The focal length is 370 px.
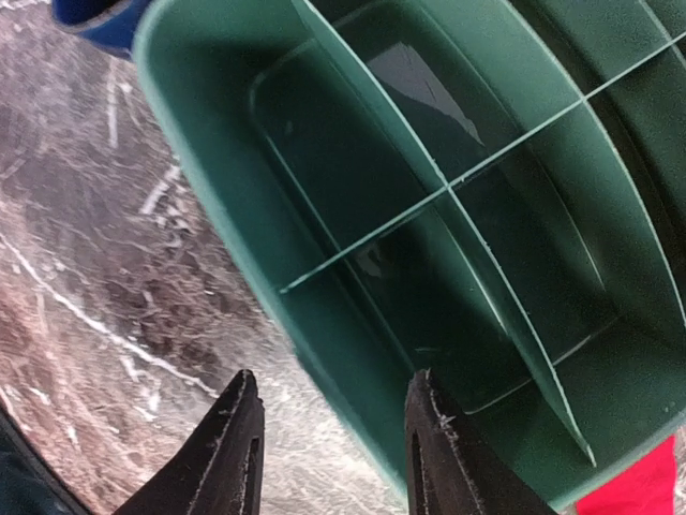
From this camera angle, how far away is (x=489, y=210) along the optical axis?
167 mm

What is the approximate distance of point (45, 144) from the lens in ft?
0.728

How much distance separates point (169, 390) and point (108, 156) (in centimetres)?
16.0

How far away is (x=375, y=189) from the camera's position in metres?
0.178

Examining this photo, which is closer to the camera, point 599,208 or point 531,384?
point 599,208

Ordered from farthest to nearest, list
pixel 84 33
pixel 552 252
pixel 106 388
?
pixel 106 388, pixel 552 252, pixel 84 33

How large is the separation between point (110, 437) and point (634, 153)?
1.307 feet

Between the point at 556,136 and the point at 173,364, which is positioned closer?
the point at 556,136

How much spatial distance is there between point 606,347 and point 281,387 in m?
0.176

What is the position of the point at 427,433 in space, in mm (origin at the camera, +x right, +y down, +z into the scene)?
(18, 33, 62)

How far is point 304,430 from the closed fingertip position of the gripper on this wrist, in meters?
0.136

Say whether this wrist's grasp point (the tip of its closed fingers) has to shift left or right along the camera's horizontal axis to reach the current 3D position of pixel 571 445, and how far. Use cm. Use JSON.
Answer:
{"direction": "right", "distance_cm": 9.1}

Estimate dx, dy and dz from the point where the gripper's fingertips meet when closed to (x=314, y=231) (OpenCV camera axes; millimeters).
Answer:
(-10, -43, 100)

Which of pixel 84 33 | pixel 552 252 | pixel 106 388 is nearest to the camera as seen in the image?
pixel 84 33

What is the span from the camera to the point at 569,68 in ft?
0.491

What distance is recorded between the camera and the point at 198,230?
0.199m

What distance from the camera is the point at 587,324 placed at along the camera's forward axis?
0.160m

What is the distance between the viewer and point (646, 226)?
9.6 cm

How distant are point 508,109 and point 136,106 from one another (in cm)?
22.0

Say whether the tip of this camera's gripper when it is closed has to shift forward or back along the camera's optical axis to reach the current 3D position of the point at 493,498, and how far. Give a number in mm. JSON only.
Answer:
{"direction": "back", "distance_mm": 41}

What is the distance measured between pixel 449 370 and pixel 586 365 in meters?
0.072

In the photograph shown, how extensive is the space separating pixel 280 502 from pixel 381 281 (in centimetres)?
16.3

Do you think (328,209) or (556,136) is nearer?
(556,136)

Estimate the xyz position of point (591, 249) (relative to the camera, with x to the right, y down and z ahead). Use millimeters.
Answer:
(130, -5, 153)

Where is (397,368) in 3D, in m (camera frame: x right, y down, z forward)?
(0.031, 0.053, 0.170)

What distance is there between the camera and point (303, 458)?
0.652 ft

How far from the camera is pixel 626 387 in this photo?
113 millimetres
